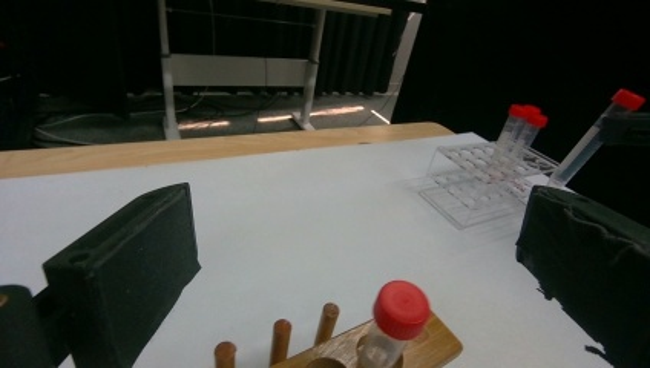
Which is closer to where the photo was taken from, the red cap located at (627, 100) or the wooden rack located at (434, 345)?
The wooden rack

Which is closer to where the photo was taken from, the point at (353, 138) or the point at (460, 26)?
The point at (353, 138)

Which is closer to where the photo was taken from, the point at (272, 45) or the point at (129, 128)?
The point at (129, 128)

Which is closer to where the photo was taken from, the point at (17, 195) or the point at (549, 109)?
The point at (17, 195)

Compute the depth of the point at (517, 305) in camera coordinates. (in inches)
Around 12.4 in

